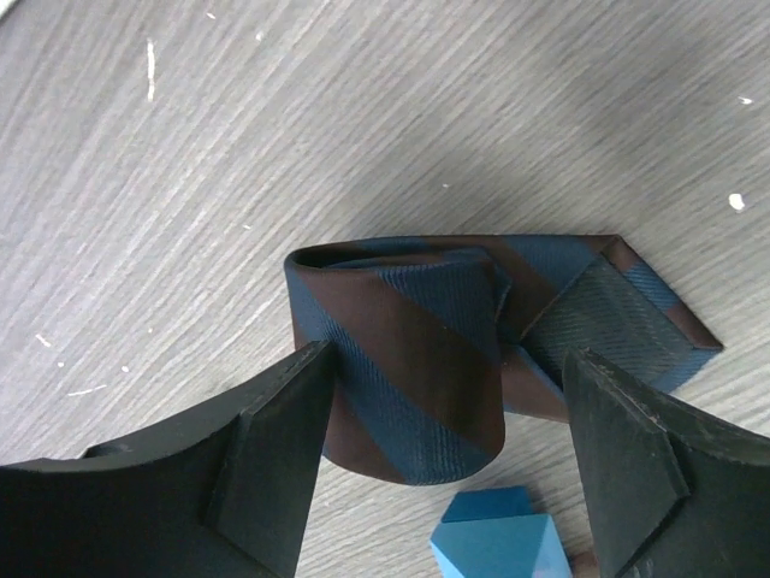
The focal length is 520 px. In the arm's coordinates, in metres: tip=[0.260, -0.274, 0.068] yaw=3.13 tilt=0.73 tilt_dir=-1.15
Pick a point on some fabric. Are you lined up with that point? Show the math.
Fabric: pixel (454, 316)
Going straight down, the gripper lands at: (444, 354)
Gap right in the image ~ 0.004 m
Gap up in the image ~ 0.013 m
Image right, in the arm's axes = (cos(yaw), sin(yaw)) = (cos(3.13), sin(3.13)) = (-1.000, 0.012)
Image up, in the arm's axes = (-sin(yaw), cos(yaw)) = (-0.012, -1.000)
Move = gap right * image right + gap up * image up = 0.004 * (-1.000, 0.012) + 0.013 * (-0.012, -1.000) = (-0.004, -0.013) m
New position = tip + move = (0.260, -0.274) + (-0.004, -0.013) = (0.256, -0.287) m
Length of the move = sqrt((-0.004)**2 + (-0.013)**2) = 0.014 m
Lined up (within 0.02 m)? 0.014 < 0.02, so yes
